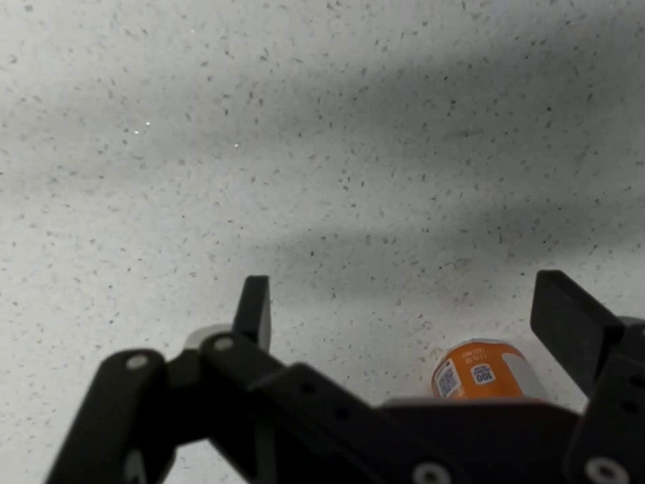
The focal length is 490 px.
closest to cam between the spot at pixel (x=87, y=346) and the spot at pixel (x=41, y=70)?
the spot at pixel (x=41, y=70)
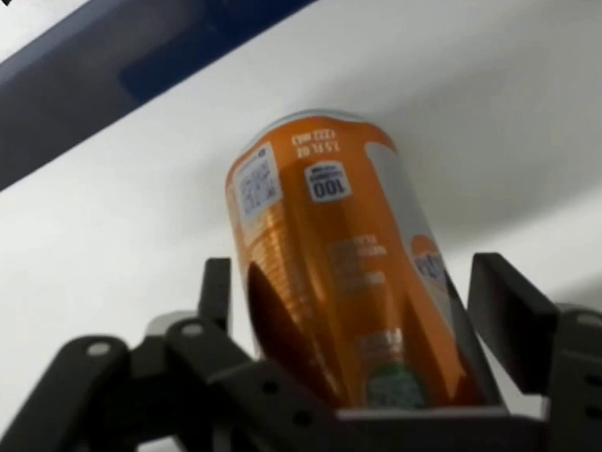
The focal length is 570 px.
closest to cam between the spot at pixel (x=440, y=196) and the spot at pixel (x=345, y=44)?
the spot at pixel (x=345, y=44)
